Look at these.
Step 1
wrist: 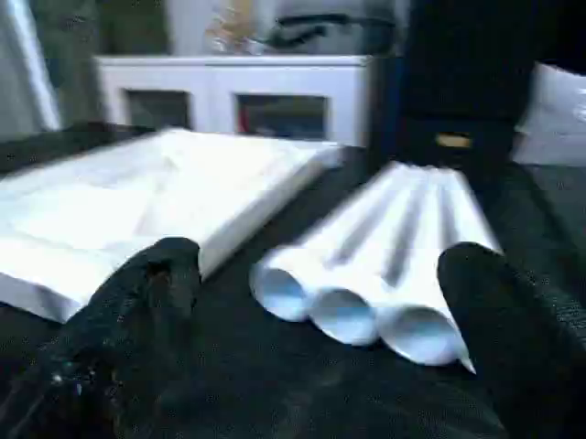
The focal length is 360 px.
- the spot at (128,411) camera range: 6.4 centimeters.
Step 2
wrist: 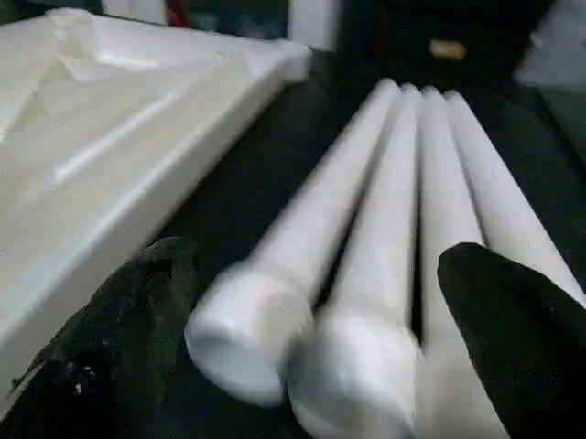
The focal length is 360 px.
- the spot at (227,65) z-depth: 42.9 centimeters.
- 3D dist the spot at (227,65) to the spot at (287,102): 8.6 centimeters.
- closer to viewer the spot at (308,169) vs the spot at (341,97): The spot at (308,169).
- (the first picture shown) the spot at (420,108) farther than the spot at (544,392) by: 82.6 centimeters.
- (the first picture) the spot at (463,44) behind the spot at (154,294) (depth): 73.7 centimeters.
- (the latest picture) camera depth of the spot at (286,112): 43.9 centimeters.
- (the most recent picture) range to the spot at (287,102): 46.0 centimeters.
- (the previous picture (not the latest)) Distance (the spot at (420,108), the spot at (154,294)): 94.8 centimeters.
